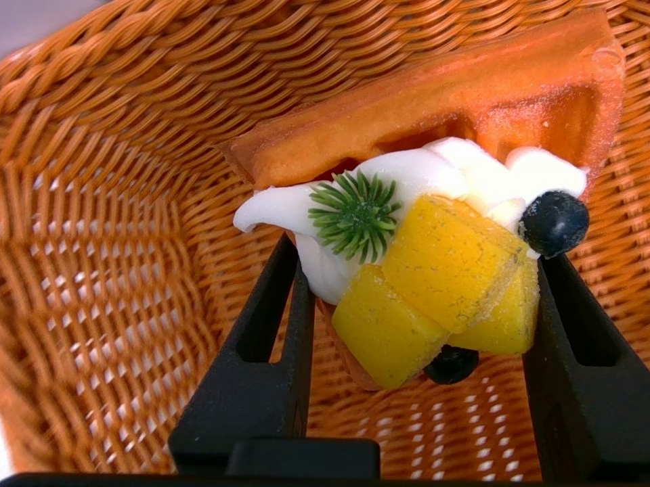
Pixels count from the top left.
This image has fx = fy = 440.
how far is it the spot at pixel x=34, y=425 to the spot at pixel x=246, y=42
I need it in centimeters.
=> I get 15.0cm.
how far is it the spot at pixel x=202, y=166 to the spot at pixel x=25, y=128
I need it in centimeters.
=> I get 6.9cm.
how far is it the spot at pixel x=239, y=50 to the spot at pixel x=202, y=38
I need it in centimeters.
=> I get 1.3cm.
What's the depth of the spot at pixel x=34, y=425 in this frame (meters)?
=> I'd say 0.160m.
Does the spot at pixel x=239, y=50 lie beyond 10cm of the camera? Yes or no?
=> yes
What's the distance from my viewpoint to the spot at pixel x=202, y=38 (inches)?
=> I'd say 5.8in.
